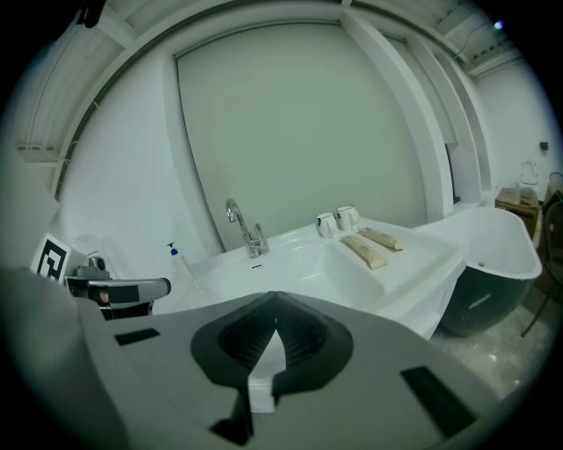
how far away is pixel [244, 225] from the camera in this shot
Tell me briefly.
Around 0.519 meters.

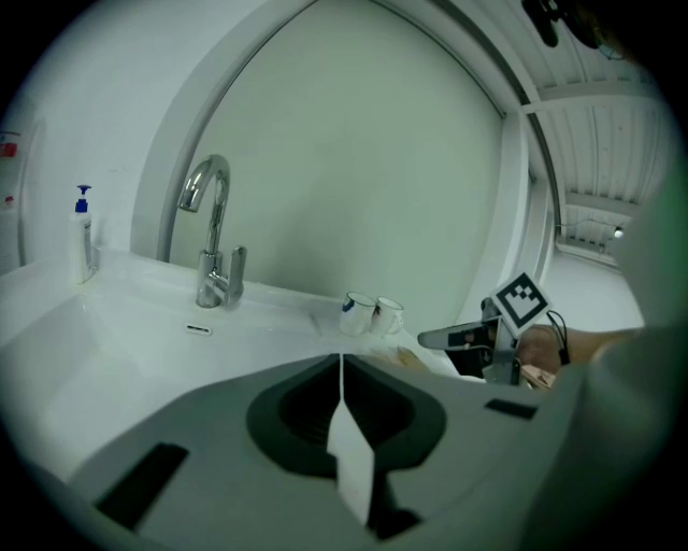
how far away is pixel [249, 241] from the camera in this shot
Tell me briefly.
Around 0.438 meters.

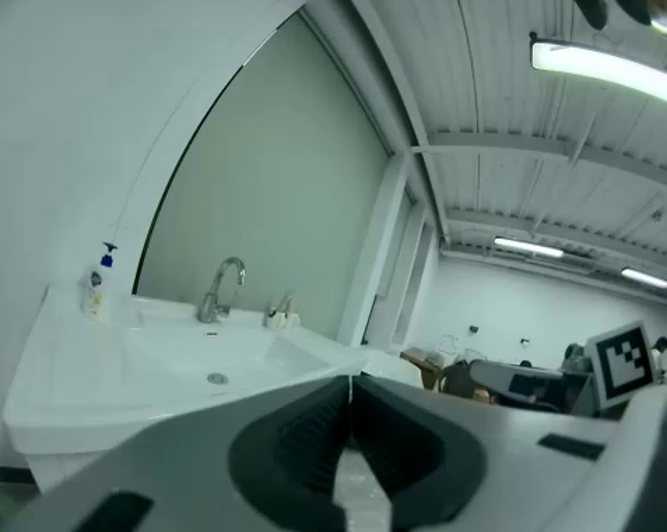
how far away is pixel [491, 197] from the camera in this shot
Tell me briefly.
Around 2.447 meters.

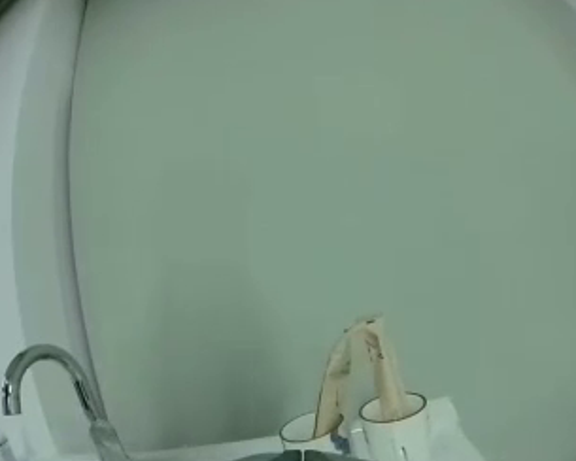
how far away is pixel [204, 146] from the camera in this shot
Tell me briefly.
Around 0.630 meters.

